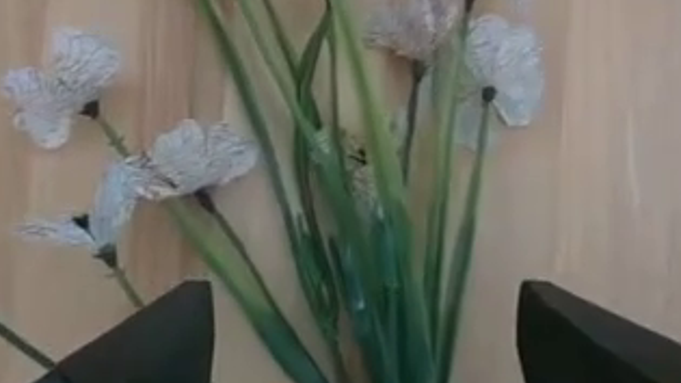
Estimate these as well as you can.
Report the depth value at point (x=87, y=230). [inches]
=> 6.4 in
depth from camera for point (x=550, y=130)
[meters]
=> 0.193 m
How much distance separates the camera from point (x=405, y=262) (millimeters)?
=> 175 mm
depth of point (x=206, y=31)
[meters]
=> 0.176 m
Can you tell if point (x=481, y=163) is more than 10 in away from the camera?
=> no
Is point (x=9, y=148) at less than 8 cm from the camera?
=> no
